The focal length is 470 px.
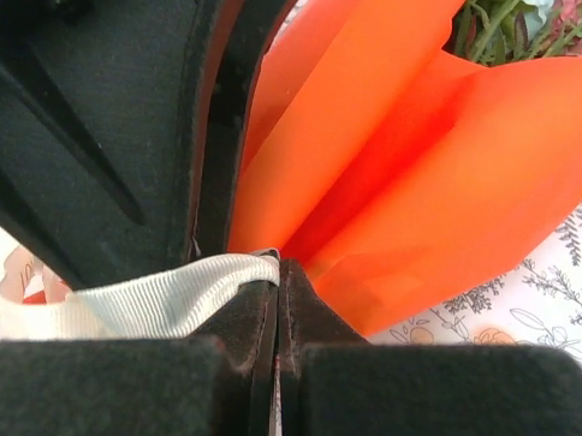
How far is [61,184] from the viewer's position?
0.338ft

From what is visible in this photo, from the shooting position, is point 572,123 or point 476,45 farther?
point 476,45

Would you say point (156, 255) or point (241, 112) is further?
point (241, 112)

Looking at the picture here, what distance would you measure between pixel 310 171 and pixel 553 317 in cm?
18.3

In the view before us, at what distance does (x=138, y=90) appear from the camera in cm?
9.7

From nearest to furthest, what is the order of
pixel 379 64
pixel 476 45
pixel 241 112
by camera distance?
pixel 241 112, pixel 379 64, pixel 476 45

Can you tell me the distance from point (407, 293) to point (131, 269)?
128mm

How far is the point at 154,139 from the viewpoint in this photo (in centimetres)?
10.1

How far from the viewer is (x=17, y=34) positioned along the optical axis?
0.298 feet

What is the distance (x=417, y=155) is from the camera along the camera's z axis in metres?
0.224

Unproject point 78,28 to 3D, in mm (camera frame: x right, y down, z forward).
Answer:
(-43, -38, 93)

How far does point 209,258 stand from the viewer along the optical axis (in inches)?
4.52

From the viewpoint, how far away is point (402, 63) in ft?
0.611

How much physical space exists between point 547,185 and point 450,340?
0.093 metres

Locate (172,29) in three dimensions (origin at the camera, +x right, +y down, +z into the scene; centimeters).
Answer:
(-2.4, -3.8, 9.4)

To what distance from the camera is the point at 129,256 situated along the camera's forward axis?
0.108 m

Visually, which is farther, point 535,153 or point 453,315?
point 453,315

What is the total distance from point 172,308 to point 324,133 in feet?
0.320

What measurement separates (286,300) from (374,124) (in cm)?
10.7

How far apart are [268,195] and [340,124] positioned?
0.129ft

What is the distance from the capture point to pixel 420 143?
0.755 ft

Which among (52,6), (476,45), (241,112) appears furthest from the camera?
(476,45)

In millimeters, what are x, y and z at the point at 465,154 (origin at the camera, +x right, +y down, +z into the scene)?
(78, -29, 212)
